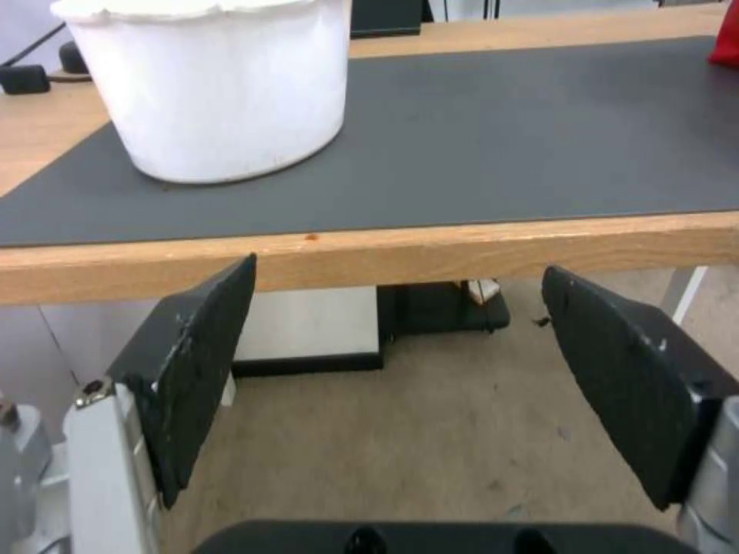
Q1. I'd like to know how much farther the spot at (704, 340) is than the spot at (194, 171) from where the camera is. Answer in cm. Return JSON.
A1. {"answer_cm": 93.5}

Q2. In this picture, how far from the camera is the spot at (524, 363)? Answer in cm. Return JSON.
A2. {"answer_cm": 117.7}

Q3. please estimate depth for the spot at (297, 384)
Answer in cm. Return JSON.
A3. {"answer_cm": 117.4}

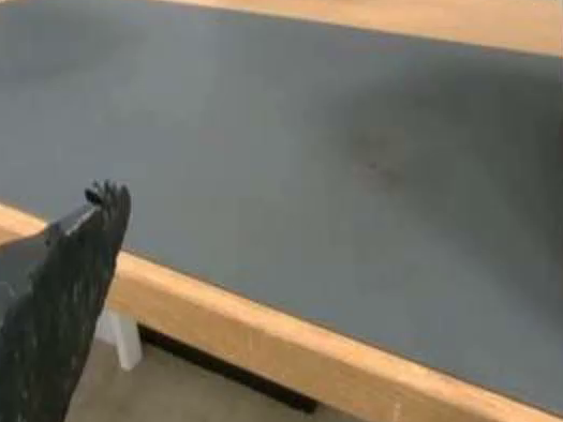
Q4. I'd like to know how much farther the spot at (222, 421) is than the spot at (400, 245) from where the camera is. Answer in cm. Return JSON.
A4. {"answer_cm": 92.2}

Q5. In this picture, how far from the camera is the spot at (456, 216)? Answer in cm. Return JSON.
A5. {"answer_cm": 30.7}

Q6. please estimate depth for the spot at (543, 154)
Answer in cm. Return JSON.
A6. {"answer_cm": 36.0}

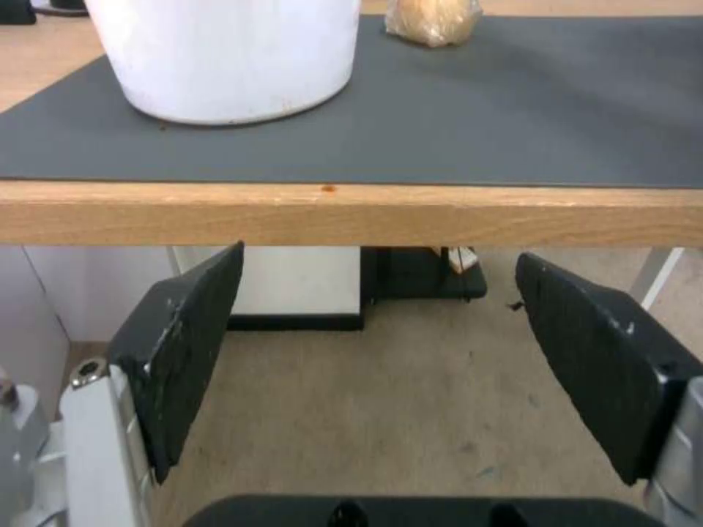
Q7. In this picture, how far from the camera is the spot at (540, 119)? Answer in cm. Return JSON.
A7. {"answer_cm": 27.5}

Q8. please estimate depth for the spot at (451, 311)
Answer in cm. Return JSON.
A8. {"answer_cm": 123.1}

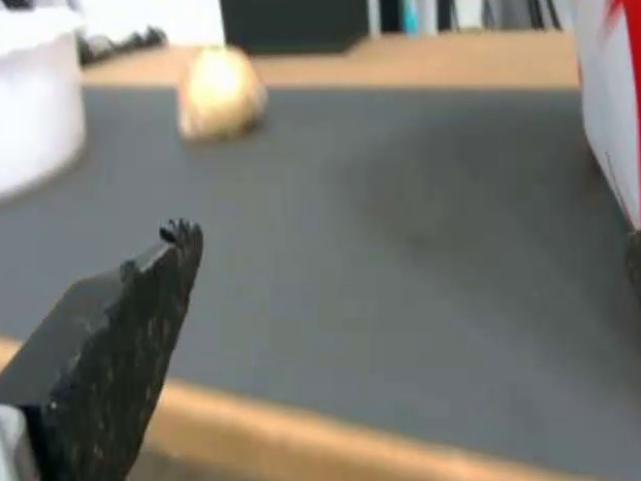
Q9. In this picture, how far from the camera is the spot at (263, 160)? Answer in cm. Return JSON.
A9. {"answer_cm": 44.8}

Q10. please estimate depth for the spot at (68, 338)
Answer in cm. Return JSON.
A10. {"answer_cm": 8.5}

